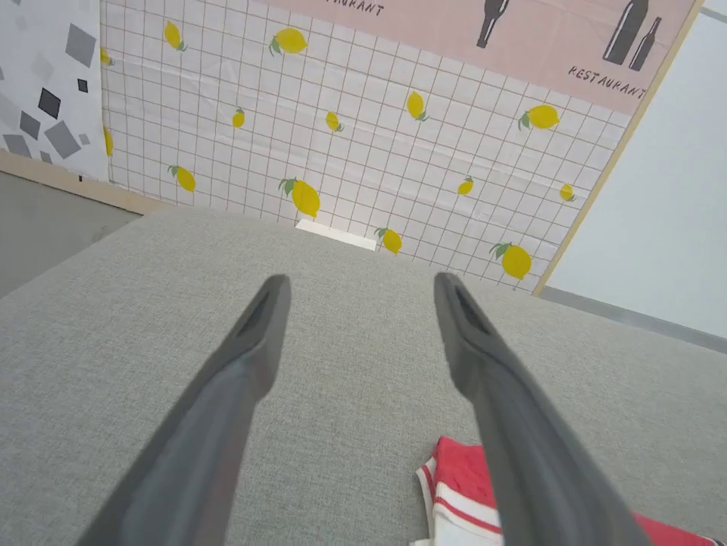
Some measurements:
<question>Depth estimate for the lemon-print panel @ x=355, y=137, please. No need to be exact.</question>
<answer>Roughly 35 inches</answer>
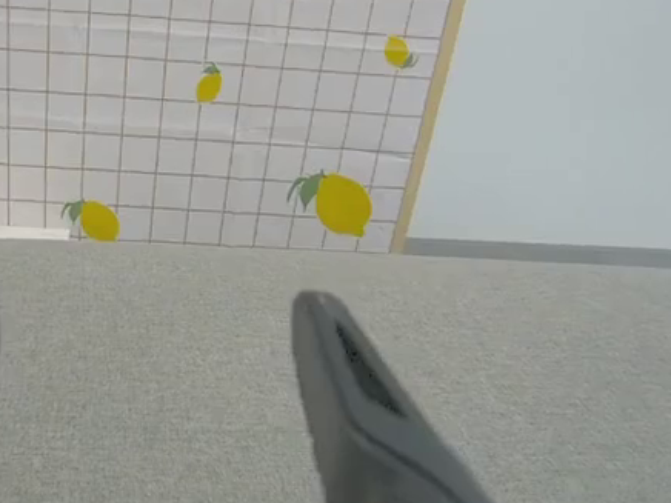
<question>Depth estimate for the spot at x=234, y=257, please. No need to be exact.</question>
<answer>Roughly 20 inches</answer>
